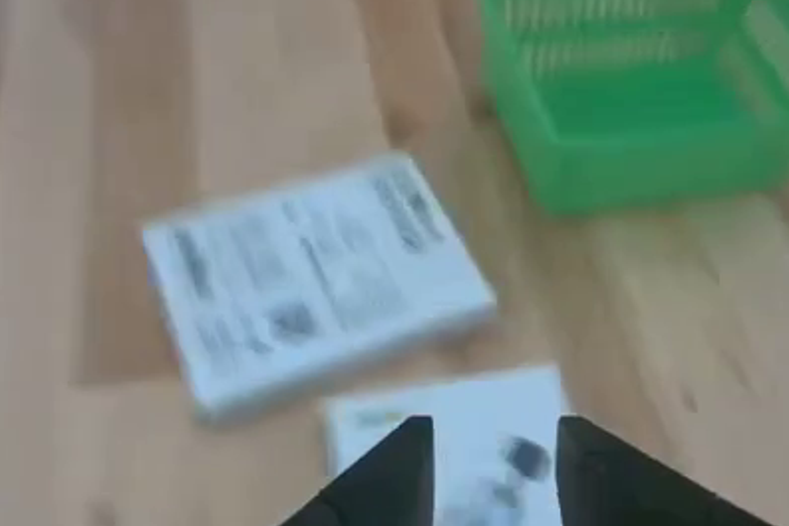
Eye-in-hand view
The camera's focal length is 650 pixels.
Prompt: Could you estimate how far the white box seen at column 316, row 272 is from the fingertips of the gripper (cm)? Digits only.
Response: 15.8

